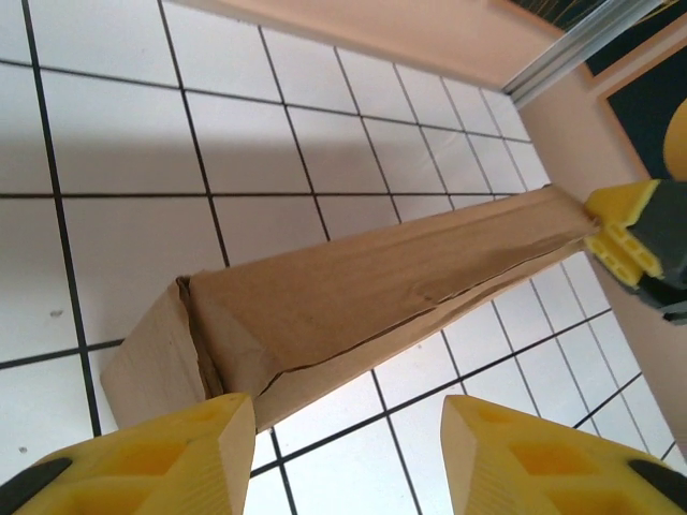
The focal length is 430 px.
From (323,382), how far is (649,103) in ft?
2.51

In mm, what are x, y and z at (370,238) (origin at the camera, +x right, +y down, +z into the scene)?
(11, -8, 166)

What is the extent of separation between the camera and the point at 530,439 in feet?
0.23

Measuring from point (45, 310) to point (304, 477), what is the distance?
191 mm

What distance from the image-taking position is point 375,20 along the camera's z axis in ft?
1.75

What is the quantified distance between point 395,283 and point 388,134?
1.236ft

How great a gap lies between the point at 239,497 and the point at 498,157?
634 mm

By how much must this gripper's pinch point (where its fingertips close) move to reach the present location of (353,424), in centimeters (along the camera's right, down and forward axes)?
(0.8, 9.1, 22.8)

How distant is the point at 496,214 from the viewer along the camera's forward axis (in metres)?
0.22

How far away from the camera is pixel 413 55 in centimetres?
60.5

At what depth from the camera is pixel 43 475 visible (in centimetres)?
6.0

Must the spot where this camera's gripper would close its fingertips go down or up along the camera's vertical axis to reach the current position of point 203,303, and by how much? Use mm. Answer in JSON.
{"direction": "up", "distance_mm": 22}

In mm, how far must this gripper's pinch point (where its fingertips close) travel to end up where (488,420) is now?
31

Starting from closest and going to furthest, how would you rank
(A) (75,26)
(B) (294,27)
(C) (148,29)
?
(A) (75,26)
(C) (148,29)
(B) (294,27)

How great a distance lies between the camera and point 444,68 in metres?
0.65

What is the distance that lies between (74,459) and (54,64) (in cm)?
33.0

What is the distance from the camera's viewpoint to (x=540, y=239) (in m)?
0.22

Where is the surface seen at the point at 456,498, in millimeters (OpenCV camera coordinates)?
(23, 48, 85)

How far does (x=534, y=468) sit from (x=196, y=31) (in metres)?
0.43

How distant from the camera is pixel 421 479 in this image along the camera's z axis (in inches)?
13.24

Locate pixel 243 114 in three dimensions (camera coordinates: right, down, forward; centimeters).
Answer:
(-8.8, -13.0, 37.9)

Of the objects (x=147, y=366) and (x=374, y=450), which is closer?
(x=147, y=366)

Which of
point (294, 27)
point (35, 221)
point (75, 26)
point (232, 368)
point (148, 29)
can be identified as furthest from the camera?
point (294, 27)

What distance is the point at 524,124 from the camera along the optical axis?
2.638 ft

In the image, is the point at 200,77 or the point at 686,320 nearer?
the point at 686,320

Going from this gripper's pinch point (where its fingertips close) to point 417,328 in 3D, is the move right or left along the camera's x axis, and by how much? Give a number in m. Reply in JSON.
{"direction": "right", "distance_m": 0.026}

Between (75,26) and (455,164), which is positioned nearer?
(75,26)
